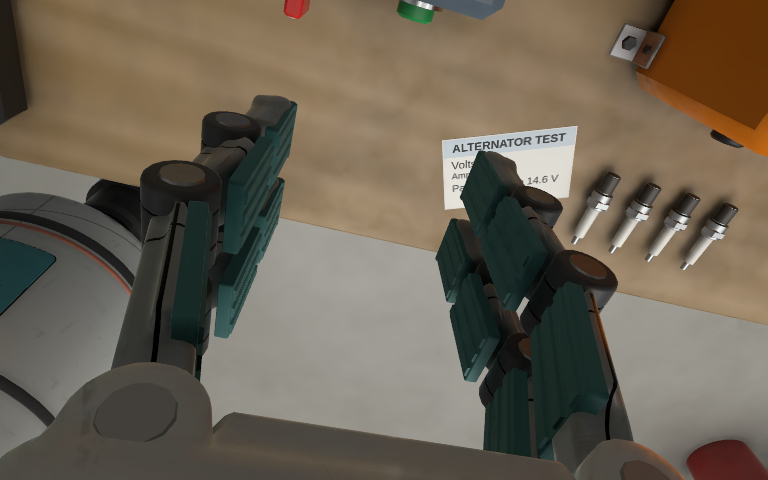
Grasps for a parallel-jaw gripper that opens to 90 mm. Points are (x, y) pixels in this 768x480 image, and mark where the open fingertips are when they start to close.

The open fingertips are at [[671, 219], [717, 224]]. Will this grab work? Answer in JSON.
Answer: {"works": false, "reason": "blocked"}

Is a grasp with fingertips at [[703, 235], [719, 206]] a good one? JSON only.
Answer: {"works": false, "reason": "too_narrow"}

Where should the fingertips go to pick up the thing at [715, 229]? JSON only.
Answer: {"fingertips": [[682, 227], [727, 232]]}

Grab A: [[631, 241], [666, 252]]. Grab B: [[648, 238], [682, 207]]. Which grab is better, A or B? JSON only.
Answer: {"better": "A", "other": "too_narrow"}

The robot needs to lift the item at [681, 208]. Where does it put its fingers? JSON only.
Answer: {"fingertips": [[644, 215], [677, 239]]}

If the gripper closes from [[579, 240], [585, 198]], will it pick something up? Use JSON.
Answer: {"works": false, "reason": "finger_hits_object"}

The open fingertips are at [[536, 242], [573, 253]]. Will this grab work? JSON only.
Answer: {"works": false, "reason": "misses"}

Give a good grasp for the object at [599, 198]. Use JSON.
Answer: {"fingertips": [[569, 197], [606, 213]]}

